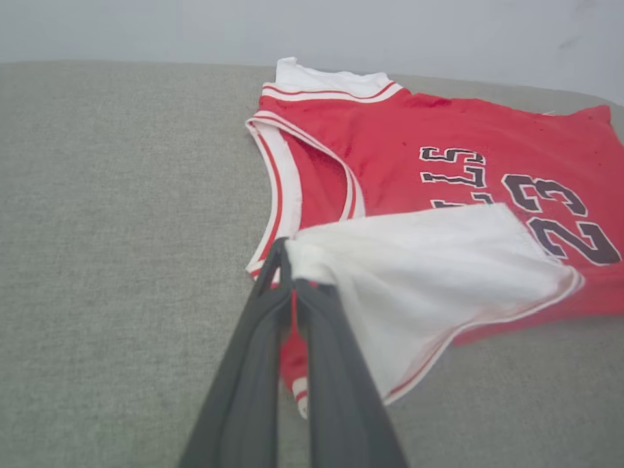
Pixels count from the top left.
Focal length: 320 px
[request] What's the as-the-crow-flies distance from point (89, 127) to point (416, 450)? Report lengths in cm.
[reply] 34.1
[request] From this vantage point, how far off is point (576, 39)? Report lengths in cm.
[reply] 66.3
[request] distance from point (582, 434) to point (576, 39)? Report lengths in cm.
[reply] 84.4
[request] Camera-to-point (582, 434) range? Report lengths in cm.
[reply] 18.8
[request] Could you tell me how far apart point (147, 408) and point (618, 164) really are? Report lengths in cm.
[reply] 51.5
[request] Which has more distance from the camera: point (89, 127) or point (147, 408)?
[reply] point (89, 127)
[request] How much further from the camera does point (205, 226) appear to be than point (416, 450)? Report lengths in cm.
[reply] 4.8
[request] Find the distance between point (618, 164) and the camera. Report lengths in cm.
[reply] 35.8
